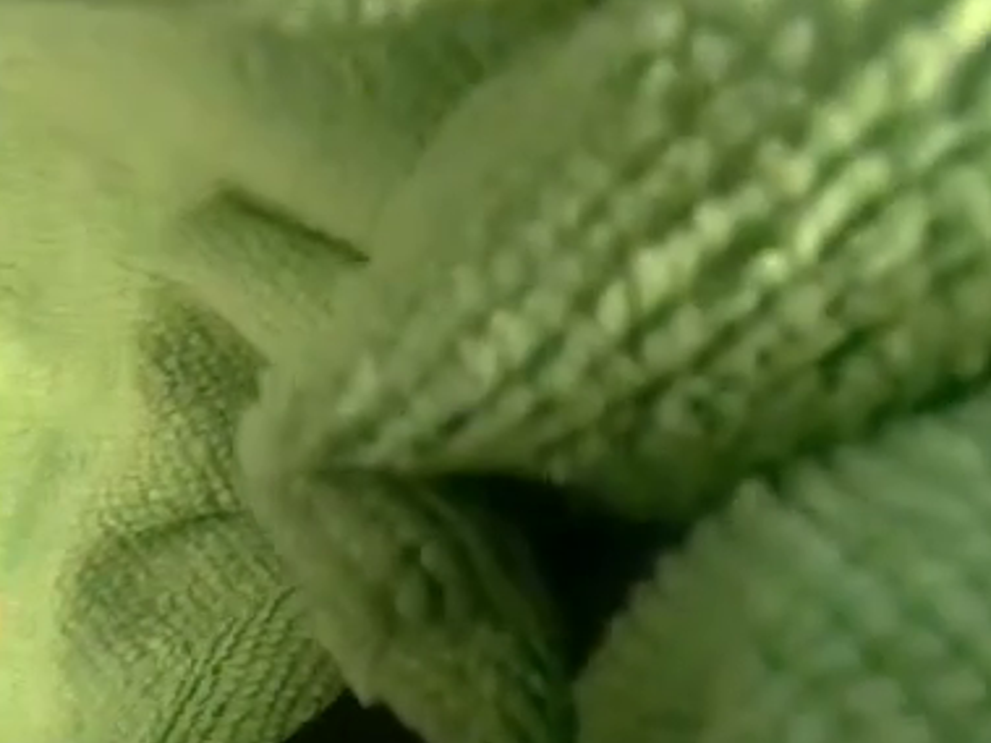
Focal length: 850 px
[INFO] the green cloth near <228, 359> distance from viewpoint: 9 cm
[INFO] left-right and up-down from the gripper's centerline to the green cloth near <228, 359>: left 4 cm; up 3 cm
